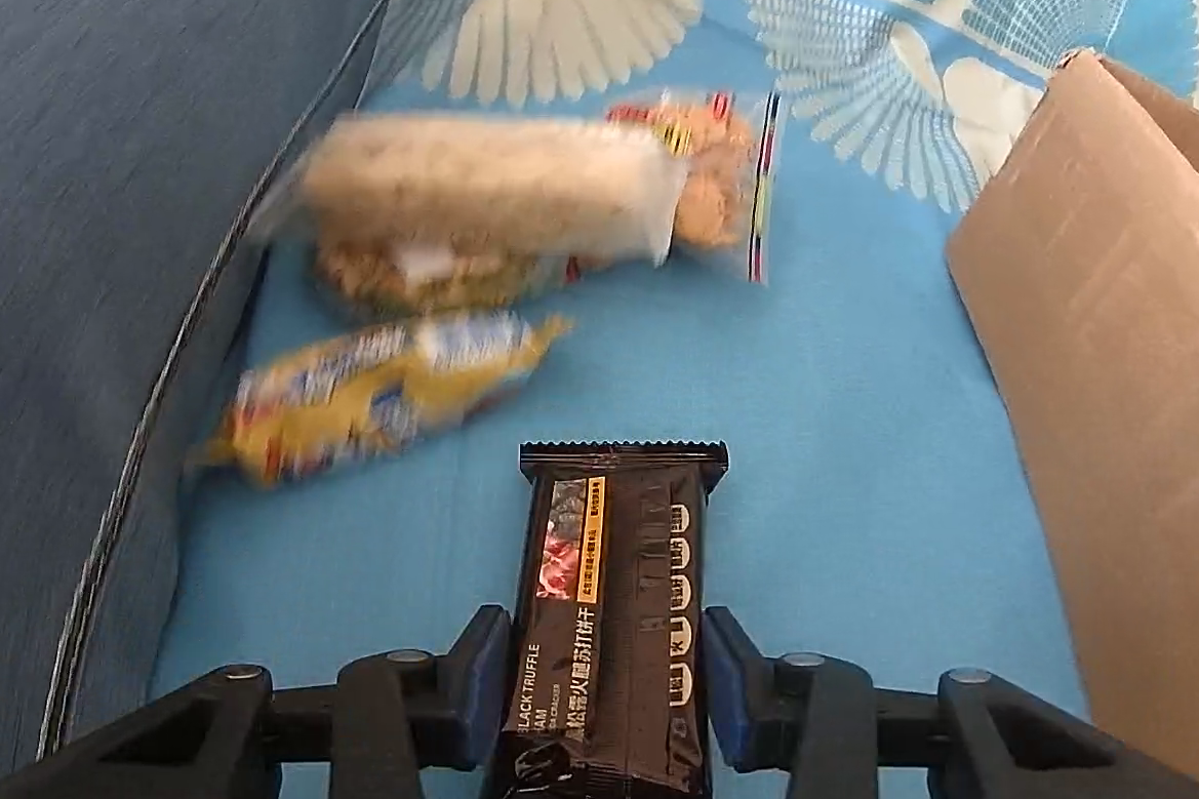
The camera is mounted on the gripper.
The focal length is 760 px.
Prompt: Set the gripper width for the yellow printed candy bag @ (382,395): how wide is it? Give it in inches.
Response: 1.4in

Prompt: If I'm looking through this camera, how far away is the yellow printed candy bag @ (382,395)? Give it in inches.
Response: 8.1in

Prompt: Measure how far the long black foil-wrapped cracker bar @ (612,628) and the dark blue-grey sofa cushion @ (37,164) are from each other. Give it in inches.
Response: 5.5in

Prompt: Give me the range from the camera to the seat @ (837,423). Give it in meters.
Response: 0.263m

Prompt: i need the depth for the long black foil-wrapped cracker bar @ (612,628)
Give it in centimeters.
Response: 14.4cm

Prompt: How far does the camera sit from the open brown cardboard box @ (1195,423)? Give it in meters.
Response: 0.186m

